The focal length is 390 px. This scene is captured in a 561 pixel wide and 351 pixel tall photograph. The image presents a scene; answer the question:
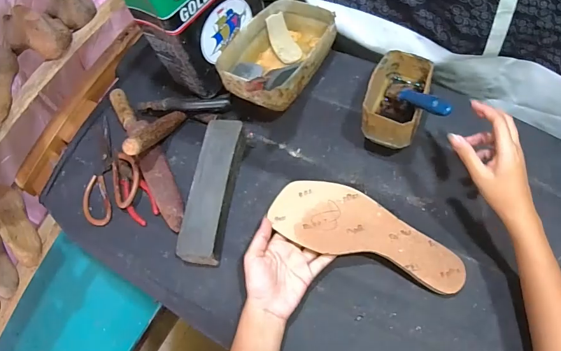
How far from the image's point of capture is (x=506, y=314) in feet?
1.289

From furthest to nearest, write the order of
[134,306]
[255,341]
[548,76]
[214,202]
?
[134,306] > [548,76] > [214,202] > [255,341]

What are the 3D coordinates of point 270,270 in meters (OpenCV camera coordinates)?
(-0.012, 0.105, 0.428)

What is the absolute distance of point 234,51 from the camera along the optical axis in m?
0.580

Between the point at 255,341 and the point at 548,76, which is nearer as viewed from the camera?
the point at 255,341

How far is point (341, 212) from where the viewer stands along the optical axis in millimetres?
447

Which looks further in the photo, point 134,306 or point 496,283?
point 134,306

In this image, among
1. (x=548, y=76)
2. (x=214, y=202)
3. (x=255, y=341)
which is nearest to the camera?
(x=255, y=341)

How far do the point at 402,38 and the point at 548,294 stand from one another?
0.548 meters

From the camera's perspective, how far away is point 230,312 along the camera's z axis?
1.485ft

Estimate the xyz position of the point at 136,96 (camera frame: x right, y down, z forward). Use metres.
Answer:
(-0.266, -0.146, 0.679)

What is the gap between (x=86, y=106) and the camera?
0.673 meters

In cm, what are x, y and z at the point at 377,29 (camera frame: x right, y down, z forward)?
(18.1, -29.1, 71.9)

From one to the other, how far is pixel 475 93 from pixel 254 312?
638 millimetres

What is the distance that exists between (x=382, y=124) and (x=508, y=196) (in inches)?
7.38

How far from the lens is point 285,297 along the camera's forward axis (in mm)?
419

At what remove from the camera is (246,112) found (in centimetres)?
62.4

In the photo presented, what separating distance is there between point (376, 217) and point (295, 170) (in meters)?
0.155

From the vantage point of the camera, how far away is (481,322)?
1.301 ft

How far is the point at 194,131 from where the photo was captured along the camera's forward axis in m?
0.603

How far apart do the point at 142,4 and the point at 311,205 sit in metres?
0.343

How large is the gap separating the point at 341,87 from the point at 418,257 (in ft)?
0.952
